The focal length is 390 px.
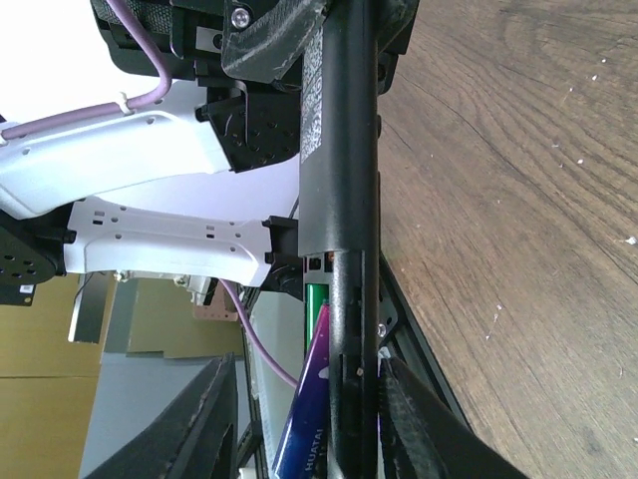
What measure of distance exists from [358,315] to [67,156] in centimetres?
27.0

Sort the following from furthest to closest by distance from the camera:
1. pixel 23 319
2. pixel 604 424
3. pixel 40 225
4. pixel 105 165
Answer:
pixel 23 319 > pixel 40 225 > pixel 105 165 > pixel 604 424

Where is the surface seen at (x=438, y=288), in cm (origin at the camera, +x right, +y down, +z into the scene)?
(12.4, 5.1, 39.7)

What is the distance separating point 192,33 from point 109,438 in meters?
2.793

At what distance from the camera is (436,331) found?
1.279 ft

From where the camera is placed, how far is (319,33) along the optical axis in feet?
0.333

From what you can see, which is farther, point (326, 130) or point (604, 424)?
point (604, 424)

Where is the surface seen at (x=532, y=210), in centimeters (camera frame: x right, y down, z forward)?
(17.4, -2.4, 31.2)

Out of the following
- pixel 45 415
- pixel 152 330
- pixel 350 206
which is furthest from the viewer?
pixel 152 330

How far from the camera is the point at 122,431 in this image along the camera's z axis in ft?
7.800

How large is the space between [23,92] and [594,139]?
2.366ft

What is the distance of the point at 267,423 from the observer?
0.063 meters

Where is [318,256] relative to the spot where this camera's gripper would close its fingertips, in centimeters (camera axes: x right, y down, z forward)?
(-0.1, -3.0, 0.4)

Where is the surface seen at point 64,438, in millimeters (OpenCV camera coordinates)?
(-1602, 1260, 2437)

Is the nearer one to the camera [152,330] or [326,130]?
[326,130]

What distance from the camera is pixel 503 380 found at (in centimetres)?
31.3

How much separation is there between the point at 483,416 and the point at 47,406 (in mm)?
3028

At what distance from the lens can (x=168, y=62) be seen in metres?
0.226

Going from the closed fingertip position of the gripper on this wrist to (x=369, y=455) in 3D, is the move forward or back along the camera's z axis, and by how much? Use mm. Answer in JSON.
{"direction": "back", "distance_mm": 41}

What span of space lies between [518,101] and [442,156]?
0.316ft

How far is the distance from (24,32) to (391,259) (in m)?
0.585

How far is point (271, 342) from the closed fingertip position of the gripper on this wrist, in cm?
75.9

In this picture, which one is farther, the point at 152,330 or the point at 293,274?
the point at 152,330

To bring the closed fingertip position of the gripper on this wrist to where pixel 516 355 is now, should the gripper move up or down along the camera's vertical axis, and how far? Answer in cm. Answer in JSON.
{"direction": "down", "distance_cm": 5.8}

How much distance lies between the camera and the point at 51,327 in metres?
2.739

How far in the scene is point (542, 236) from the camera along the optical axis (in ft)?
0.987

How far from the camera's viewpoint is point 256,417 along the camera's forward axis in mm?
64
